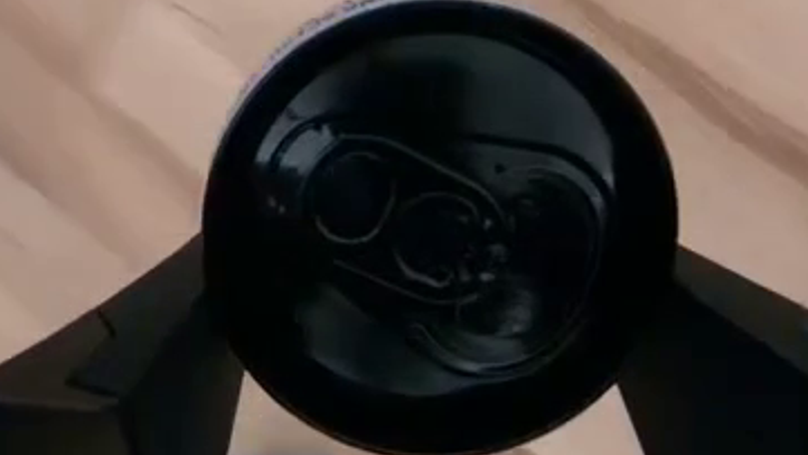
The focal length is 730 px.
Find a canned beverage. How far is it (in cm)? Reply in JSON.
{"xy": [442, 216], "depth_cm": 8.1}
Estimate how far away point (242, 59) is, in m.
0.263
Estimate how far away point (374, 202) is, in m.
0.081
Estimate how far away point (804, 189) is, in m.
0.228
